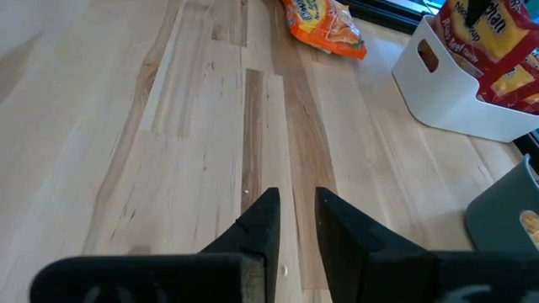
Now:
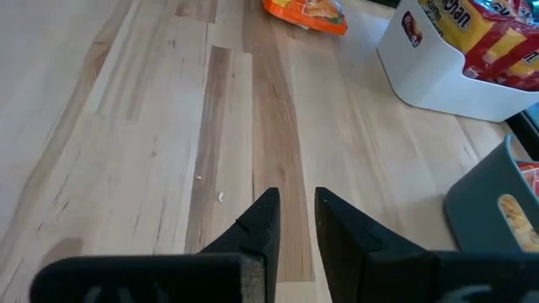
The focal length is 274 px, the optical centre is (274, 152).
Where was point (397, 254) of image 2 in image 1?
on the gripper
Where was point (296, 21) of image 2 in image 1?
[320, 46]
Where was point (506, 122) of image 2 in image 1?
[514, 142]
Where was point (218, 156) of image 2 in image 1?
[261, 172]
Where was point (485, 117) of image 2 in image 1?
[494, 137]
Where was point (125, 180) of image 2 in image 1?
[182, 193]
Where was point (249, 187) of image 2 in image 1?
[291, 202]
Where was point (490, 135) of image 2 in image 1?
[500, 154]
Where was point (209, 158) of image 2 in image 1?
[253, 173]
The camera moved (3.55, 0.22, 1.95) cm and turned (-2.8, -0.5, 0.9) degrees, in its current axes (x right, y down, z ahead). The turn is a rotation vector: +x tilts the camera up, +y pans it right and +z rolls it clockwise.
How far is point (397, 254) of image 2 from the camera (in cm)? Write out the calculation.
In image 1: it moves with the camera, so can't triangulate
Estimated depth ≈ 5.8 cm
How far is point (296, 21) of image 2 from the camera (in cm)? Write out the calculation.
In image 1: (320, 46)
Lens distortion: small
Corrected for the turn = (320, 46) rotated by (2.8, 0.5, -0.9) degrees = (322, 29)
Shift in x = 322 − 296 = 26 px
Pixels from centre = 322 − 274 = 48 px
Depth = (focal length × move right − pixels from centre × move ahead) ÷ shift = (274 × 3.55 − 48 × 1.95) ÷ 26 = (972.7 − 93.6) ÷ 26 = 879.1 ÷ 26 = 33.8 cm
